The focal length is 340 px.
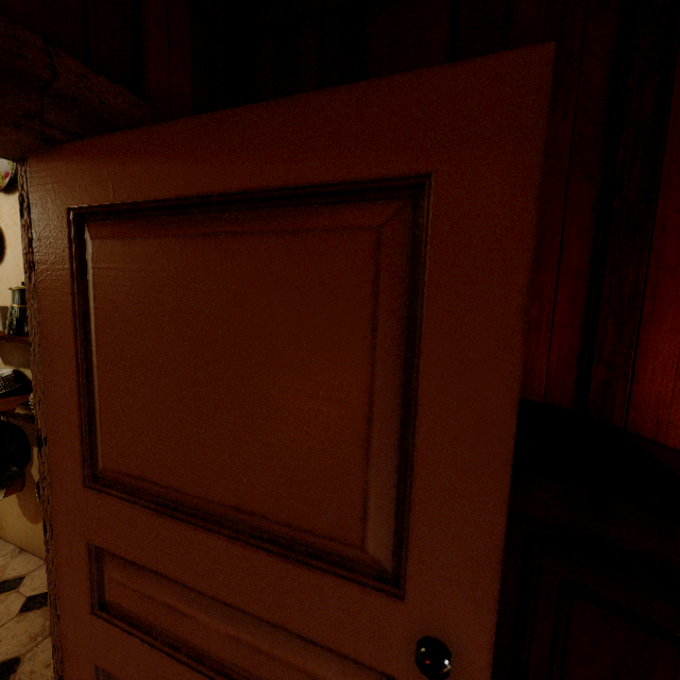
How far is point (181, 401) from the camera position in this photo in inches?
28.4

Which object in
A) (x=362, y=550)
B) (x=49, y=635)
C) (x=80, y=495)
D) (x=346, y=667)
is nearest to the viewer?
(x=362, y=550)

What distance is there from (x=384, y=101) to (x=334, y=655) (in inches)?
38.9

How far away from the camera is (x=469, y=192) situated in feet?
1.57

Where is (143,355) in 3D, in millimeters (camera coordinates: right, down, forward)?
(-432, 34, 749)

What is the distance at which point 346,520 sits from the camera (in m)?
0.60

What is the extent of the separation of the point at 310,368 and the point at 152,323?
38 centimetres

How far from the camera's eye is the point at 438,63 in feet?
3.61

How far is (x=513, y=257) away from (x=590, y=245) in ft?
2.46

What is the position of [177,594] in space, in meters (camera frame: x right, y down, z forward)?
(-0.38, 0.60, 0.80)

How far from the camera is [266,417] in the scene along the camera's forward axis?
0.65m

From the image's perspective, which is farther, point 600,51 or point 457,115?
point 600,51

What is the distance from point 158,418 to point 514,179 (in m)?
0.80

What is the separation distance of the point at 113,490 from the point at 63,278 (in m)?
0.54

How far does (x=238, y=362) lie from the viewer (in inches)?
25.8

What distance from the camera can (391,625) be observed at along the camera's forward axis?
0.59 m

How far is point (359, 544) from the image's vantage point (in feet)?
1.96

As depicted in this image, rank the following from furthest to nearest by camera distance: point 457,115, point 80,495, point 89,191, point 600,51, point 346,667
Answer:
1. point 600,51
2. point 80,495
3. point 89,191
4. point 346,667
5. point 457,115

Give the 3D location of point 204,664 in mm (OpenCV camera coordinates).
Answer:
(-318, 761, 797)

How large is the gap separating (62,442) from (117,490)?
0.68ft

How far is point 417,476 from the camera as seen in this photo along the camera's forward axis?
0.55 m

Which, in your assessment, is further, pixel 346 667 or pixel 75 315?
pixel 75 315

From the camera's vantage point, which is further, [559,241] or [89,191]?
[559,241]
